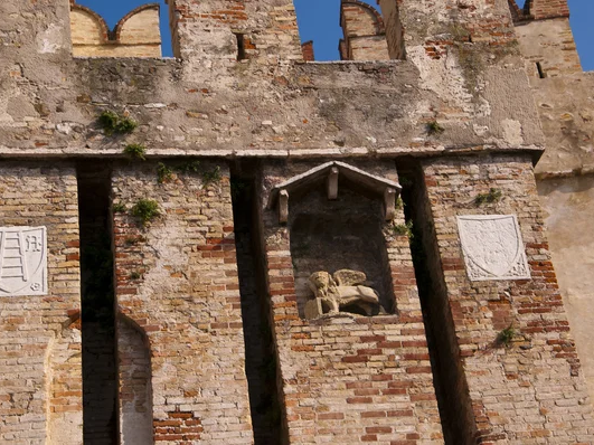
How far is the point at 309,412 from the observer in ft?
32.2

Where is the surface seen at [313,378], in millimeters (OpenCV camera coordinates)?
(137, 1276, 9984)

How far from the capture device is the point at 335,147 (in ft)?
36.5

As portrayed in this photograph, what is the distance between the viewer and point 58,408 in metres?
9.66

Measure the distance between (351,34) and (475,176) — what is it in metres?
3.24

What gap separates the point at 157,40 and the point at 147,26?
0.22 m

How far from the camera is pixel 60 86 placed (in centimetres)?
1101

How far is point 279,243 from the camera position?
10641 millimetres

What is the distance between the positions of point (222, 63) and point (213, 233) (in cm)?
183

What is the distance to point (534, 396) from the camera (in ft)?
33.1

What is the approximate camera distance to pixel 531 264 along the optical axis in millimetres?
10806

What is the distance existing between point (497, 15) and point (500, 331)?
354 cm

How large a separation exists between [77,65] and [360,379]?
3895 millimetres

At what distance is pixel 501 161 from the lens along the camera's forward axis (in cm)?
1134

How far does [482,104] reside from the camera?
37.9ft

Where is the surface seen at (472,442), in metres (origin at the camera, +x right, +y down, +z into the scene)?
(1.44, 1.80, 10.02)

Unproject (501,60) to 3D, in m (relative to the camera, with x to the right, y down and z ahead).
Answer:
(1.99, -1.57, 11.88)

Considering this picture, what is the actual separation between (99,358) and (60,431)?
1.15 metres
